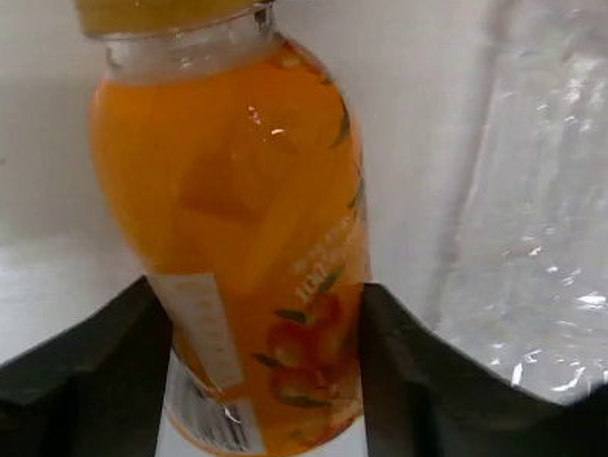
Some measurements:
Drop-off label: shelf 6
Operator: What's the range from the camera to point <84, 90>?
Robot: 14.4 cm
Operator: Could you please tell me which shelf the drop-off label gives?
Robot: The drop-off label gives shelf 6.
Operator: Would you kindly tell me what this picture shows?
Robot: A bottle with orange contents and a fruit-patterned label lies on a pale surface between dark gripper fingers, with a clear plastic item to the right.
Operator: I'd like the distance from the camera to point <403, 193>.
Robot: 19.5 cm
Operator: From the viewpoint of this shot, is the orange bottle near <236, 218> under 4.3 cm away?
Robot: no
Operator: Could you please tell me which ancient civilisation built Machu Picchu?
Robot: The Inca
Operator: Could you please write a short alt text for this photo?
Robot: An orange bottle with fruit on its label sits between two dark gripper fingers.
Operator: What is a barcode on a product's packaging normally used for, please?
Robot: It is normally scanned to identify the product, for example at a checkout.
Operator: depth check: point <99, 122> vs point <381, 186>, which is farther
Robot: point <381, 186>
